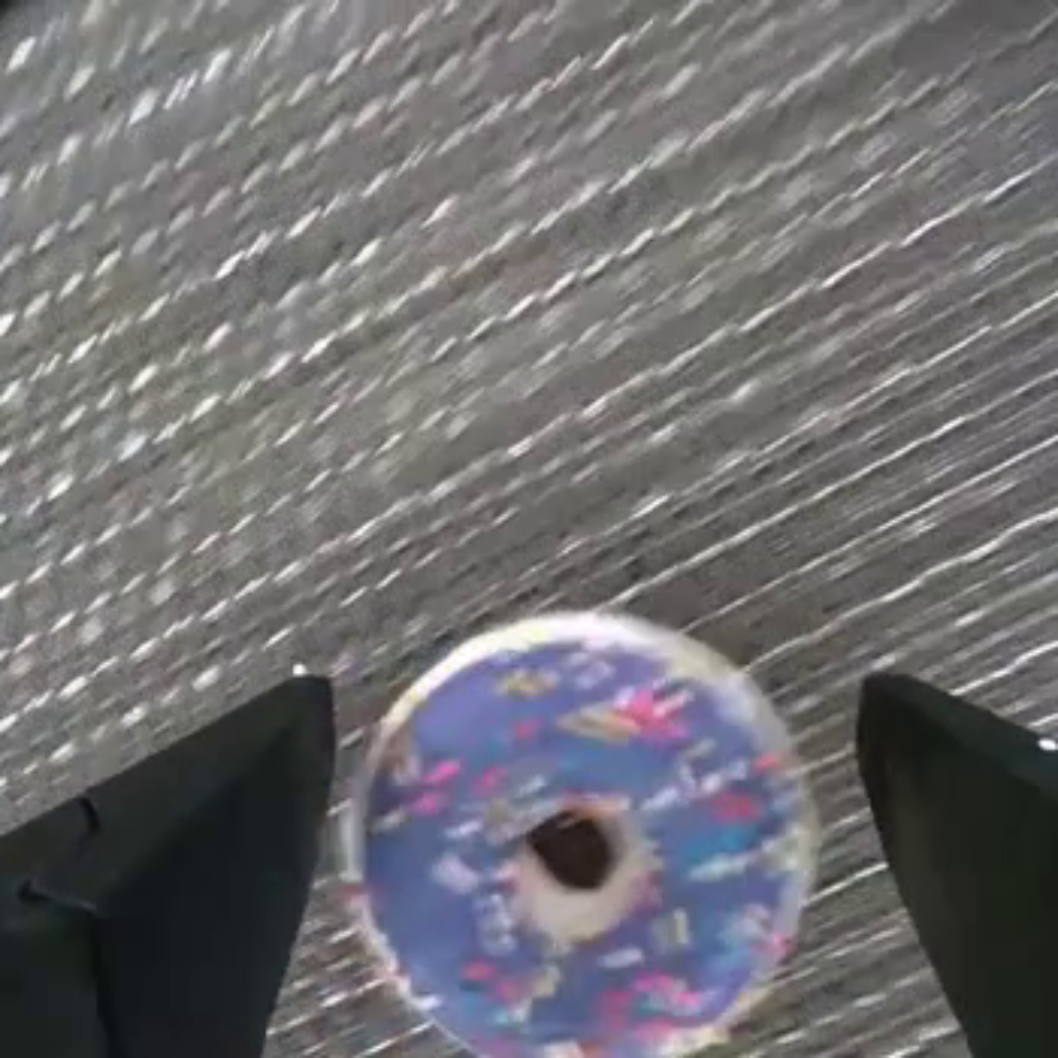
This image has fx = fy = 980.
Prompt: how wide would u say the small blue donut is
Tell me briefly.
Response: The real width of the small blue donut is roughly 4.8 centimeters.

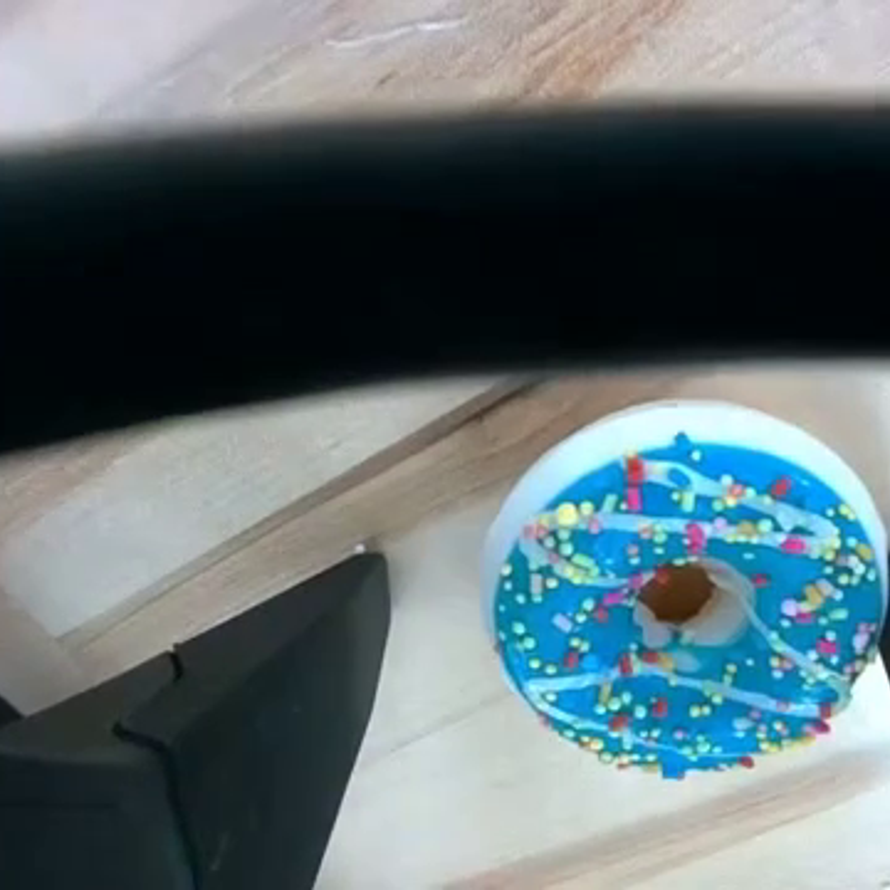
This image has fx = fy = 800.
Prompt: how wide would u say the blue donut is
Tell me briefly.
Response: The real width of the blue donut is roughly 4.8 centimeters.

